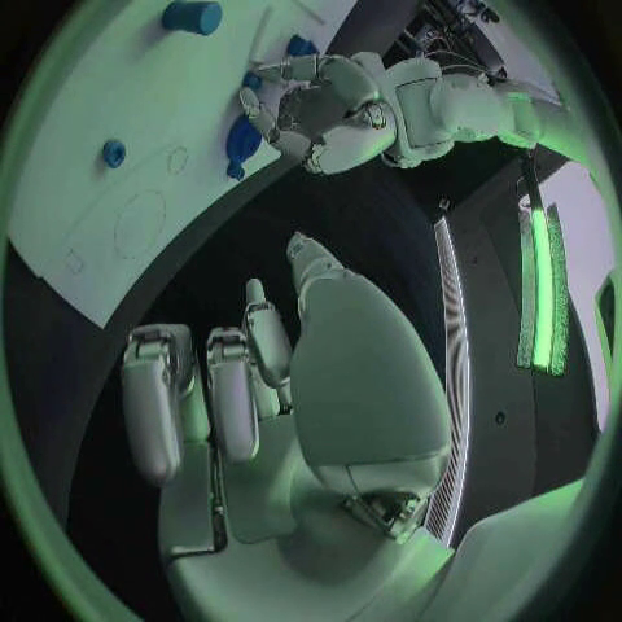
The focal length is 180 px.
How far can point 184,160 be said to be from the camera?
12.5cm

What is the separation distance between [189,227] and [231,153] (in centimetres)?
10.9

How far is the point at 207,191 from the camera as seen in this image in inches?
7.63

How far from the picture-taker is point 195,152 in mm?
130

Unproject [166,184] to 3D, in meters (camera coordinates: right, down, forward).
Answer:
(-0.139, -0.099, 0.122)

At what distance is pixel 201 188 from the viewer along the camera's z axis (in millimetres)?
178

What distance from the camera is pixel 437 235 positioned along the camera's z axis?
2208 millimetres

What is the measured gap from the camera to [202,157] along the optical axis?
0.145m

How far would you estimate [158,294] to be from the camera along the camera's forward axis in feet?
0.713

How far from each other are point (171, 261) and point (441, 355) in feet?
6.691

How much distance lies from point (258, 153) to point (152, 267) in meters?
0.221

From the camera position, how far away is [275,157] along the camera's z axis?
0.314 m

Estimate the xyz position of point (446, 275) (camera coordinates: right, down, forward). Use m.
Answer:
(1.865, -0.367, 1.891)

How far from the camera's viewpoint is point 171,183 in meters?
0.127

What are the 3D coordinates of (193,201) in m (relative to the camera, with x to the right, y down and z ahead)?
(-0.146, -0.111, 0.179)
